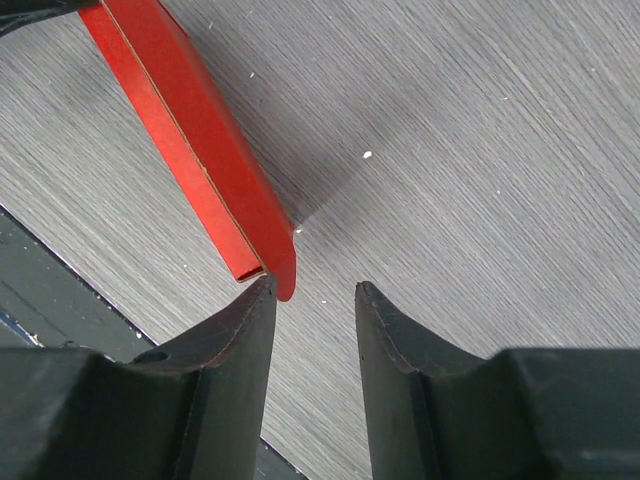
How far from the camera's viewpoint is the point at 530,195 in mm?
234

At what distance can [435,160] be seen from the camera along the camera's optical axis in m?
0.23

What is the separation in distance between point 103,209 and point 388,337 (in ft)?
0.73

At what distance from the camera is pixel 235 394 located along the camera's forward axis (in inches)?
3.20

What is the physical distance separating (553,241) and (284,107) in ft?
0.60

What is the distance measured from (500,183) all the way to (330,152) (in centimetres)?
10.3

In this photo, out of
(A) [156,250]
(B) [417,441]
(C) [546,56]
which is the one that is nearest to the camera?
(B) [417,441]

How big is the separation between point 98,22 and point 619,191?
0.28 meters

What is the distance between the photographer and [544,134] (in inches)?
8.85

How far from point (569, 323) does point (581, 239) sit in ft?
0.18

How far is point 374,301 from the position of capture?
0.12m

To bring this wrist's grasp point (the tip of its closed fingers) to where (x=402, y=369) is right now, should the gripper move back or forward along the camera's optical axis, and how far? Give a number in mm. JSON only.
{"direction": "back", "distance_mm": 84}

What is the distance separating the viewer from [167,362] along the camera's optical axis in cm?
7.0

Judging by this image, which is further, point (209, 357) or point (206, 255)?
point (206, 255)

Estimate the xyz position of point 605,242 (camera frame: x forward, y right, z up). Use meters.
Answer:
(0.239, 0.175, -0.002)

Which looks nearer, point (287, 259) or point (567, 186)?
point (287, 259)

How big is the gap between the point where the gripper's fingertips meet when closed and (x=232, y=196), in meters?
0.05

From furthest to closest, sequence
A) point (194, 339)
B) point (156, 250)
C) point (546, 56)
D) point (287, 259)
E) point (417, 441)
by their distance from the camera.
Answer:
point (156, 250) → point (546, 56) → point (287, 259) → point (194, 339) → point (417, 441)

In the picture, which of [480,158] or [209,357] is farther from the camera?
[480,158]

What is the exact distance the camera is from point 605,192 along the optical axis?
23.1 centimetres

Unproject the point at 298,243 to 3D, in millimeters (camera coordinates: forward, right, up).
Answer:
(246, -14, -2)

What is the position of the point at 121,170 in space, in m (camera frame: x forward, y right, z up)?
(0.239, -0.123, 0.043)

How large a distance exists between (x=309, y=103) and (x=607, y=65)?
16.7cm

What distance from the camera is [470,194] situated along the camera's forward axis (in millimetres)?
235

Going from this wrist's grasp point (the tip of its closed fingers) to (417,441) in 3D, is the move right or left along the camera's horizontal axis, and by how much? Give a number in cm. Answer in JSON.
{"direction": "right", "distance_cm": 1.8}

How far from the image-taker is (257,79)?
8.80 inches

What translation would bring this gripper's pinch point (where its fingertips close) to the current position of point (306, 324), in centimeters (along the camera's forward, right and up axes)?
(11.0, -0.7, -3.8)
